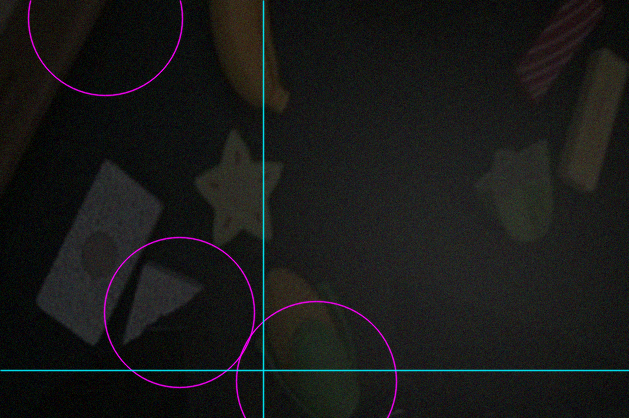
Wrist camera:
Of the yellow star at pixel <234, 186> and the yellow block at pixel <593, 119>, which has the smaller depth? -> the yellow star
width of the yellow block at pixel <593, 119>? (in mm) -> 30 mm
